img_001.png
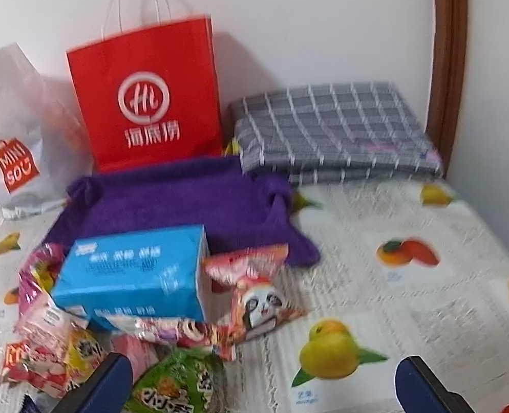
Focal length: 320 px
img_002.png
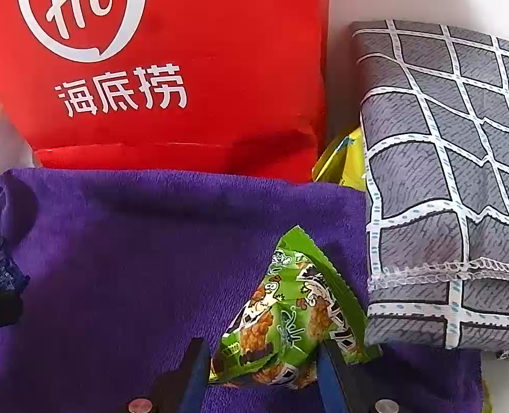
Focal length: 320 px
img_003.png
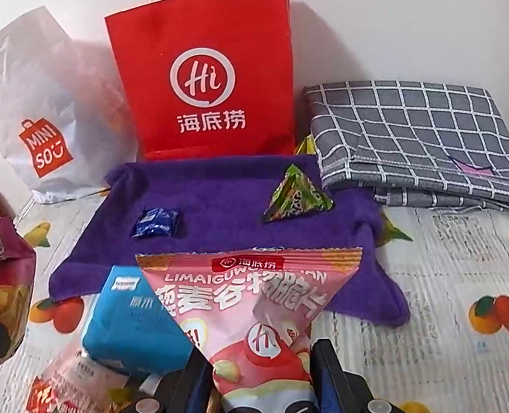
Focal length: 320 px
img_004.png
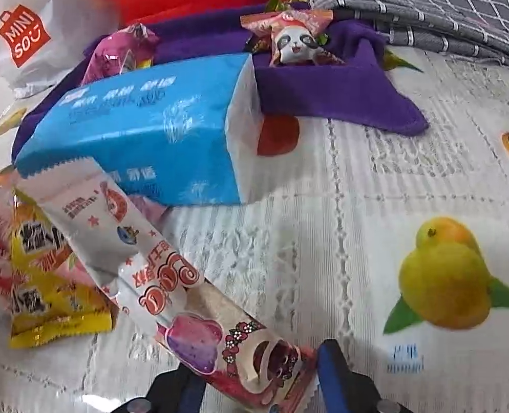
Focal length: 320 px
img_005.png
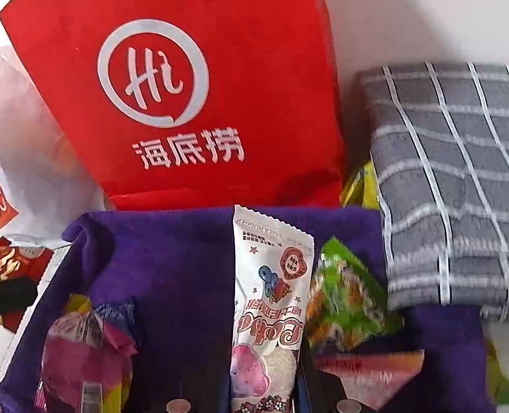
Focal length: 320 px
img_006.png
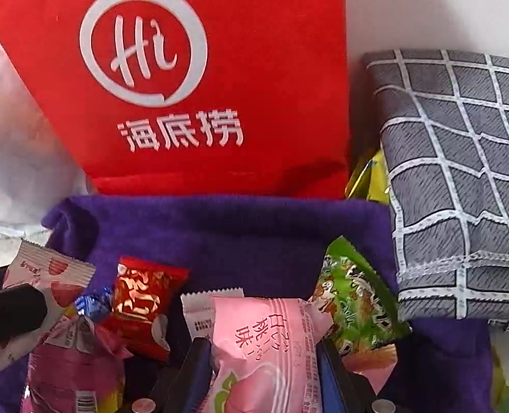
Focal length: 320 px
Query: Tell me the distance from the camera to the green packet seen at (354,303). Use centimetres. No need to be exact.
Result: Around 14 cm.
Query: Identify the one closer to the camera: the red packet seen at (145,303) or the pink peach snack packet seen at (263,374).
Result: the pink peach snack packet
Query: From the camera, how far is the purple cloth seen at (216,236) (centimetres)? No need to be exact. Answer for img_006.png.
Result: 24 cm.
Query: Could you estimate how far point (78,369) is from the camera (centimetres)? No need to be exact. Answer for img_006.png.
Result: Roughly 13 cm.
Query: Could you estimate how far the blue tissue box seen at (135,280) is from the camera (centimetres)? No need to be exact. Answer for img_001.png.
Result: 26 cm.
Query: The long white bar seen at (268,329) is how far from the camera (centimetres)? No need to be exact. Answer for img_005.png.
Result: Looks like 10 cm.
